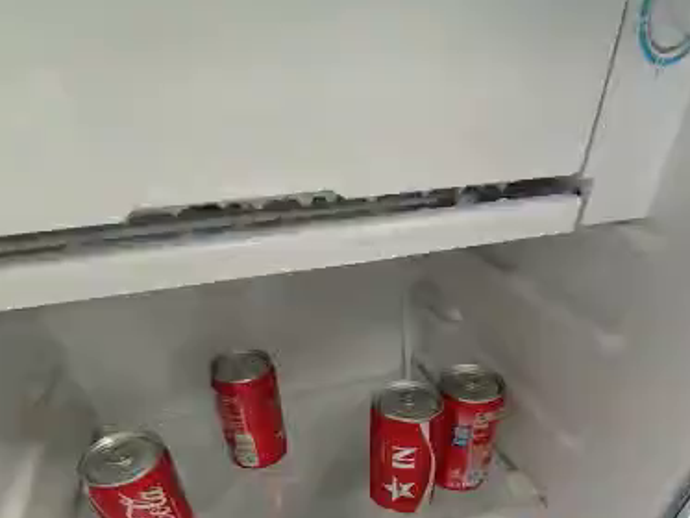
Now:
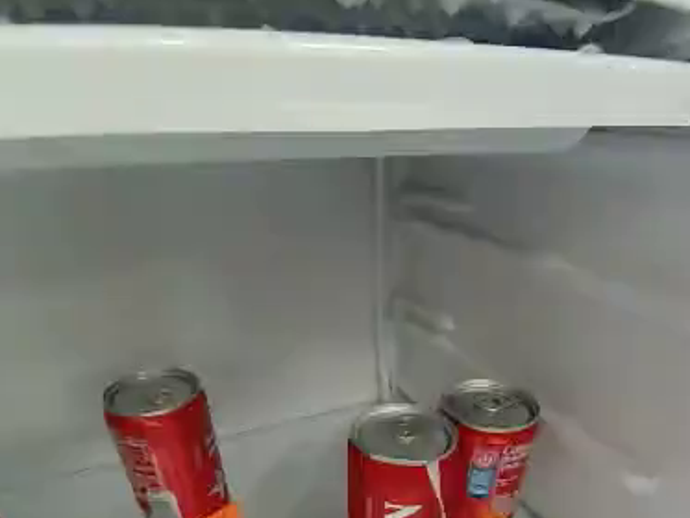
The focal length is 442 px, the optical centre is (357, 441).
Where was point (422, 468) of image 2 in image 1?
[418, 425]
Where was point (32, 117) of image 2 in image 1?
[239, 271]
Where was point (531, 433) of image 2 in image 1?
[498, 404]
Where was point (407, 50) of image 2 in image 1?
[398, 226]
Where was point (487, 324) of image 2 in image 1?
[481, 319]
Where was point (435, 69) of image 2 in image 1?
[412, 231]
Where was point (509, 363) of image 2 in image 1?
[495, 350]
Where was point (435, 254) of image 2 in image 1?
[447, 260]
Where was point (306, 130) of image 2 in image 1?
[350, 262]
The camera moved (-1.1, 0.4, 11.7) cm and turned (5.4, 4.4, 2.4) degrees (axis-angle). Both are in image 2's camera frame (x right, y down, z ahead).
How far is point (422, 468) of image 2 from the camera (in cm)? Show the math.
In image 1: (418, 425)
Lens distortion: small
With the camera's turn undone = (418, 425) rotated by (-5.4, -4.4, -2.4) degrees = (384, 465)
Shift in x = 384 - 422 = -38 px
Pixels from centre = 384 - 357 = 27 px
Depth = (focal length · move right - pixels from centre · move ahead) / shift = (442 · (-1.1) - 27 · 11.7) / (-38) = (-486.2 - 315.9) / (-38) = -802.1 / (-38) = 21.1 cm
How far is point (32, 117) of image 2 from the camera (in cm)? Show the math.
In image 1: (239, 271)
Lens distortion: too large to triangulate
Estimated depth ≈ 7.6 cm
